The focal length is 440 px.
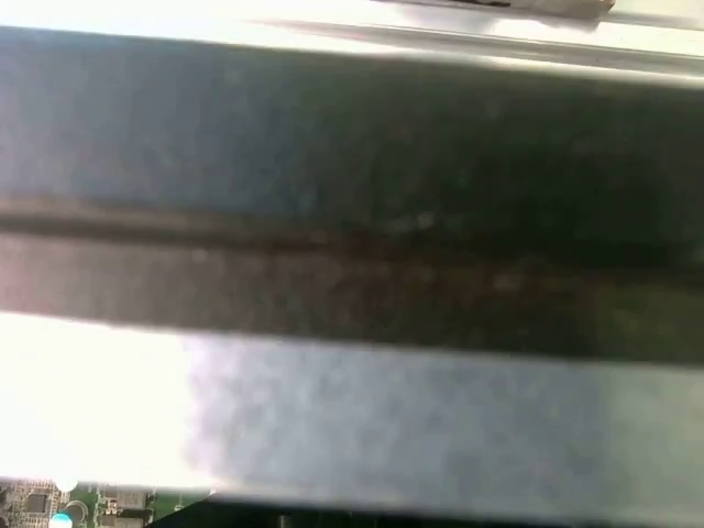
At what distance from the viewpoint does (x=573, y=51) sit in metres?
0.20

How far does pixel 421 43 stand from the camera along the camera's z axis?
20.4 centimetres

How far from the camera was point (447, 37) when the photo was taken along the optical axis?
0.667 feet

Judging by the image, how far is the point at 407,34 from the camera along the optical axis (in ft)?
0.67

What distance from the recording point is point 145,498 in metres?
0.16

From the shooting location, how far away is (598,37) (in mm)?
203
